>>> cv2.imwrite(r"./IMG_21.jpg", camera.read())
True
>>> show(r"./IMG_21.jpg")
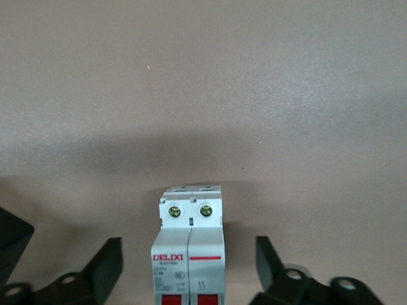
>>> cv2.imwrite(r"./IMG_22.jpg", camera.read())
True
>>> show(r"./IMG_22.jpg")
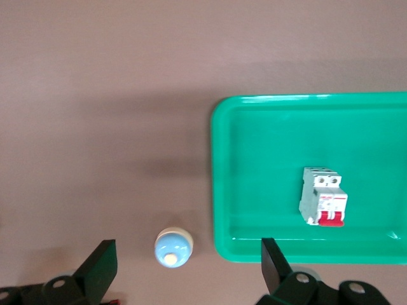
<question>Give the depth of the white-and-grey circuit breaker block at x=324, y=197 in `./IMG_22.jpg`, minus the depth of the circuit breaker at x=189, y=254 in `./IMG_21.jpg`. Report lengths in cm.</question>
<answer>20.0 centimeters.</answer>
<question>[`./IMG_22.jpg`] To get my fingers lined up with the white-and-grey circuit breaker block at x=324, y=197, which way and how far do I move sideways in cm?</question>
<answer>17.1 centimeters right.</answer>
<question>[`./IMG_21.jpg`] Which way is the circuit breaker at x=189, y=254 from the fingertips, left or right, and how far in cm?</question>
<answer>0.3 centimeters right.</answer>
